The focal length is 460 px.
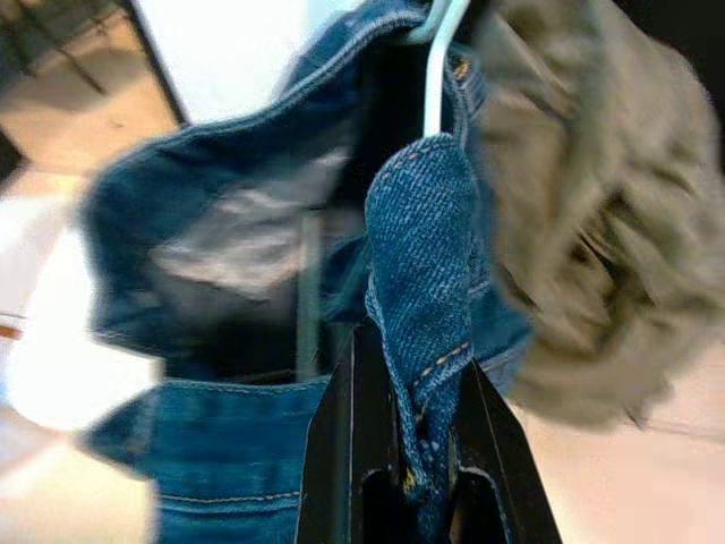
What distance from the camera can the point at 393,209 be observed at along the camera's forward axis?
0.244 ft

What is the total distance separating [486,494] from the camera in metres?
0.065

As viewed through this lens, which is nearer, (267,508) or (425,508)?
(425,508)

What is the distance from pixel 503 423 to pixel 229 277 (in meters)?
0.125

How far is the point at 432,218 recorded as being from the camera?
0.072 meters

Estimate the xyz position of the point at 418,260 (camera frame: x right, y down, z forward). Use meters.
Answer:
(0.009, -0.001, 0.071)

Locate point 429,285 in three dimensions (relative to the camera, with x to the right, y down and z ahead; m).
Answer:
(0.010, 0.003, 0.071)

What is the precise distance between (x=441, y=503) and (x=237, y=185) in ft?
0.420

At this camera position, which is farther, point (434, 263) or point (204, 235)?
point (204, 235)

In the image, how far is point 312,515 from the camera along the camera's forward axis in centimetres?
6.1

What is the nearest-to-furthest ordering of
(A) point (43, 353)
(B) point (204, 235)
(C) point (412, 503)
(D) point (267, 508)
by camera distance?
(C) point (412, 503) → (D) point (267, 508) → (B) point (204, 235) → (A) point (43, 353)

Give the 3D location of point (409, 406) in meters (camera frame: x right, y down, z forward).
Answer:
(0.007, 0.021, 0.069)

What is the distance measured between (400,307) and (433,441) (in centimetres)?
2.1

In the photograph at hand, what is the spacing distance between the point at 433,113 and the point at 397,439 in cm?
6.2

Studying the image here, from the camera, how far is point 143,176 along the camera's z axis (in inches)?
5.79

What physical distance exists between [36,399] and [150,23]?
2.472ft

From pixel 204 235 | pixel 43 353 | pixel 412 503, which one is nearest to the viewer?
pixel 412 503

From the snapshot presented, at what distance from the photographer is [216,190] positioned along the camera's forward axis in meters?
0.160

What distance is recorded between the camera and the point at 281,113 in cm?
14.0

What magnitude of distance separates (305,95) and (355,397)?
0.101 m

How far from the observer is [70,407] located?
1.705 ft

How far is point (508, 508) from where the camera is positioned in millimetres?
65

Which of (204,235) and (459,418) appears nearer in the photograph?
(459,418)
